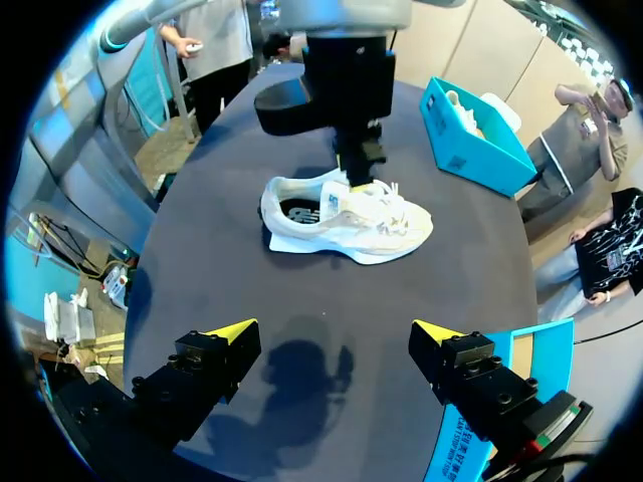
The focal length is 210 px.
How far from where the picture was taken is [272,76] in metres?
0.605

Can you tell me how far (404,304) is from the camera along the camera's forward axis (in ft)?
1.109

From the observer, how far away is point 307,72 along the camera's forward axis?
117 millimetres

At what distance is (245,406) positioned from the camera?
24.3 centimetres

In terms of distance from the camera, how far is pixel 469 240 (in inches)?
16.01

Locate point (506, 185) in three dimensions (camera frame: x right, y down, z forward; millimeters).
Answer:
(506, -183, 454)

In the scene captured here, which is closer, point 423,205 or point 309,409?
point 309,409

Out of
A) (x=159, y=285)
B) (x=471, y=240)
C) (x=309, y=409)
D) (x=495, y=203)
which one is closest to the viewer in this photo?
(x=309, y=409)

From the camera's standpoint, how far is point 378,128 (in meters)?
0.166

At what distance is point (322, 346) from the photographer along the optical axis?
0.299 meters

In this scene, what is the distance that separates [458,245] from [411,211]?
0.527ft

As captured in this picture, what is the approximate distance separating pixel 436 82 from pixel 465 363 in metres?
0.749

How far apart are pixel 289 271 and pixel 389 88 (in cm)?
29.1

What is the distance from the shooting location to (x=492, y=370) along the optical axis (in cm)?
5.5

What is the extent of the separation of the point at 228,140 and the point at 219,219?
0.790 ft

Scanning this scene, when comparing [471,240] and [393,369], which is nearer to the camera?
[393,369]

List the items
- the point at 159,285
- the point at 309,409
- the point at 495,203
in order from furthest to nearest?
the point at 495,203 → the point at 159,285 → the point at 309,409

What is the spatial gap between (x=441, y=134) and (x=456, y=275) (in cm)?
37.5

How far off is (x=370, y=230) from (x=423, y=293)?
16.1 centimetres

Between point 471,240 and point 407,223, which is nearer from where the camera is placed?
point 407,223

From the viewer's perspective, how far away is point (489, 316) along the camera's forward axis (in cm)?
34.4

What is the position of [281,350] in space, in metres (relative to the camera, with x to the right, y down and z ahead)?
(-0.082, 0.159, 0.289)

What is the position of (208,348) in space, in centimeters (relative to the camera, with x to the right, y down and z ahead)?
(-4.9, 3.9, 6.4)
